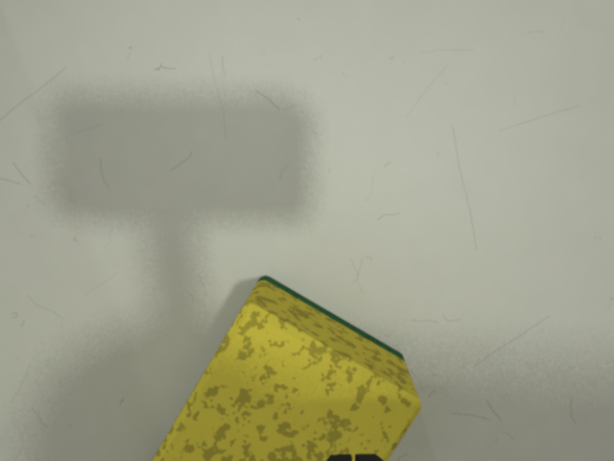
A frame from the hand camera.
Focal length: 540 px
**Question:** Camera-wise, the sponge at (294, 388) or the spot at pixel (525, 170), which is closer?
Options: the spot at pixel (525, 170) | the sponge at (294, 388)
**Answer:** the sponge at (294, 388)

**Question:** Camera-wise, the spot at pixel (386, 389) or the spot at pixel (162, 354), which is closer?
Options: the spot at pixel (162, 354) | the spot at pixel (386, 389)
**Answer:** the spot at pixel (386, 389)

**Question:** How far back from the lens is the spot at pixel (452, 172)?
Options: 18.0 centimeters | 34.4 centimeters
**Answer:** 18.0 centimeters

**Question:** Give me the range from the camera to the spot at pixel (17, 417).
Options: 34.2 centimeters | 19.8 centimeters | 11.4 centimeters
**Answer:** 19.8 centimeters

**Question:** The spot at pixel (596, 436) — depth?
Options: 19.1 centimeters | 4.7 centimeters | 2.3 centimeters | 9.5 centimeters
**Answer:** 19.1 centimeters

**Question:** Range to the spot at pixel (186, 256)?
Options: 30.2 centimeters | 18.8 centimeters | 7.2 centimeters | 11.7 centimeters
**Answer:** 18.8 centimeters

